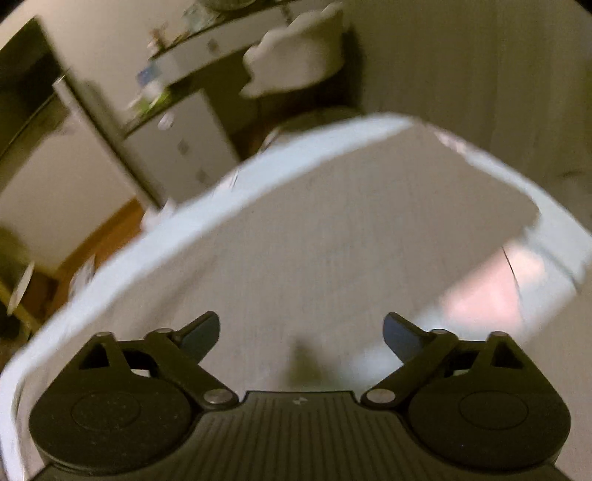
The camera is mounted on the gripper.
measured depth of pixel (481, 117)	0.74 meters
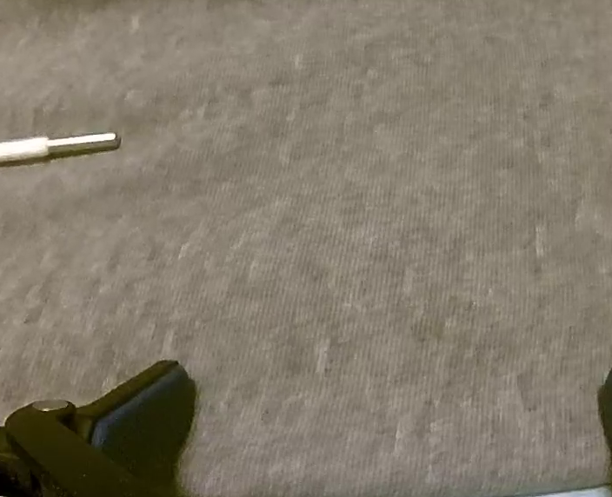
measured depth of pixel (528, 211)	0.19 meters
